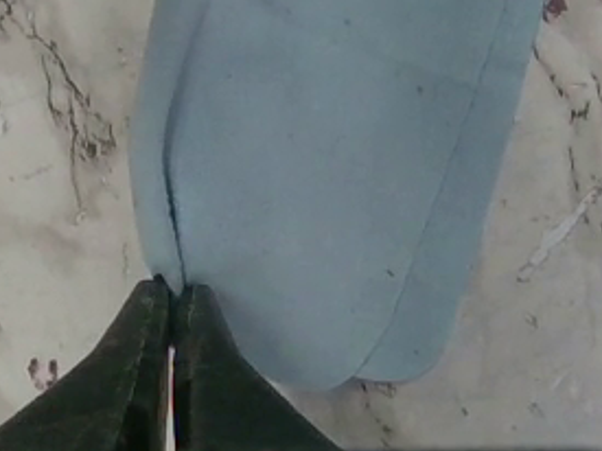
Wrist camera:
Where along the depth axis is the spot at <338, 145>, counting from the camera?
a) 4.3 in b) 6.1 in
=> b
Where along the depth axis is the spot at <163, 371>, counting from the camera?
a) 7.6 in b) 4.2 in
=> b
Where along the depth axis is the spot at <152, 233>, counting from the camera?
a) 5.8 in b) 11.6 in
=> a
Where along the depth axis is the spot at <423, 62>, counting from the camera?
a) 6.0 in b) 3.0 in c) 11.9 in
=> a
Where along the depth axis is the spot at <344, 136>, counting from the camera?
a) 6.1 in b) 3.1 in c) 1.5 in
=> a
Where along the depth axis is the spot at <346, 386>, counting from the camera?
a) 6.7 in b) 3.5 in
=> a
